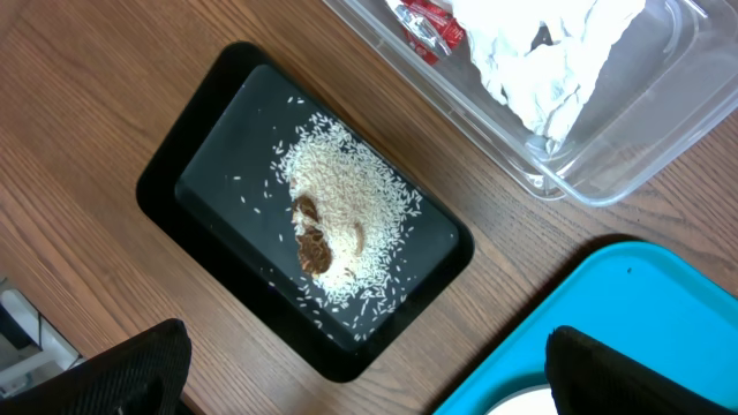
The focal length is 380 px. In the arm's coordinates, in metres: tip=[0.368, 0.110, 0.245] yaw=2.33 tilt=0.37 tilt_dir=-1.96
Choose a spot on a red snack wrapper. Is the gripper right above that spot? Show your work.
Red snack wrapper: at (426, 23)
Where the gripper would land: (413, 215)
Offset right in the picture ≈ 0.007 m
Offset up in the picture ≈ 0.147 m
Picture right, in the arm's axes = (cos(yaw), sin(yaw)) = (cos(2.33), sin(2.33)) = (-0.688, 0.725)
Picture up, in the arm's axes = (-sin(yaw), cos(yaw)) = (-0.725, -0.688)
Move = offset right × picture right + offset up × picture up = 0.007 × (-0.688, 0.725) + 0.147 × (-0.725, -0.688) = (-0.111, -0.096) m
Target = tip + move = (0.368, 0.110) + (-0.111, -0.096) = (0.257, 0.014) m
Distance to move = √((-0.111)² + (-0.096)²) = 0.147 m
Lined up (within 0.02 m)? 0.147 ≥ 0.02, so no
